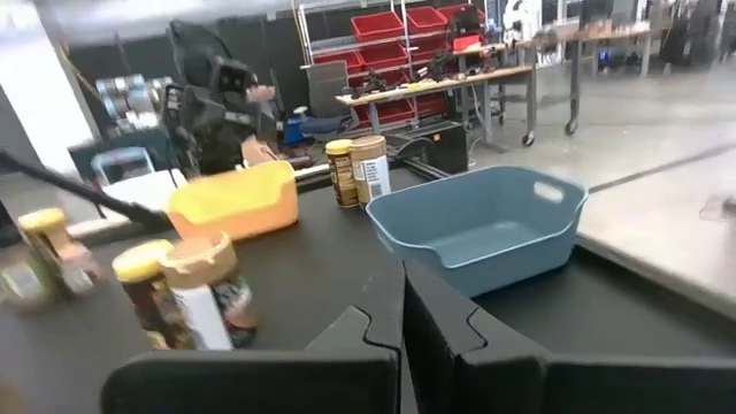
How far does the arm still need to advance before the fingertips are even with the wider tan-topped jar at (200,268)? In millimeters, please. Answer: About 159 mm.
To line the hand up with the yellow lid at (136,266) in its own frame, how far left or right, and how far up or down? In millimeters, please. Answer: 207 mm left / 99 mm down.
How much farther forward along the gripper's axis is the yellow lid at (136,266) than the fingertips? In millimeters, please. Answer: About 179 mm.
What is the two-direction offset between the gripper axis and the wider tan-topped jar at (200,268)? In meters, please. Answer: 0.143 m left / 0.090 m down.
